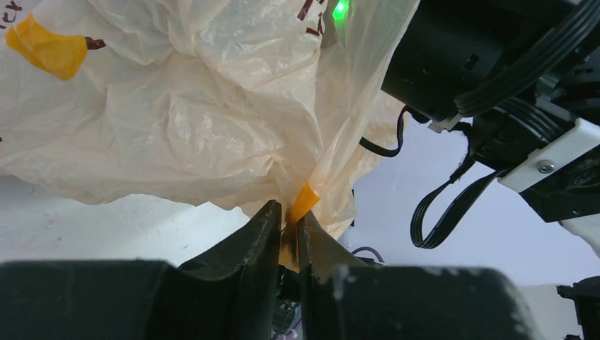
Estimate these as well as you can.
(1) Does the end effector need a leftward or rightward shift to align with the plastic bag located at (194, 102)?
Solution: left
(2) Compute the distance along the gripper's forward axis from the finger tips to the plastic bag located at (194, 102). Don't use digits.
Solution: three centimetres
